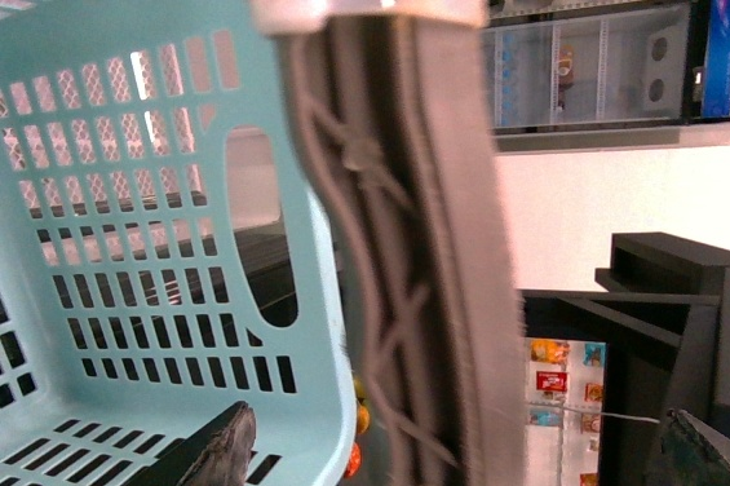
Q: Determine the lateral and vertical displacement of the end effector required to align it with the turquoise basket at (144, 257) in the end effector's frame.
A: You'd move 6.4 inches left and 1.9 inches down.
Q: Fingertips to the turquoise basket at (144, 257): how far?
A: Close to 10.1 inches.
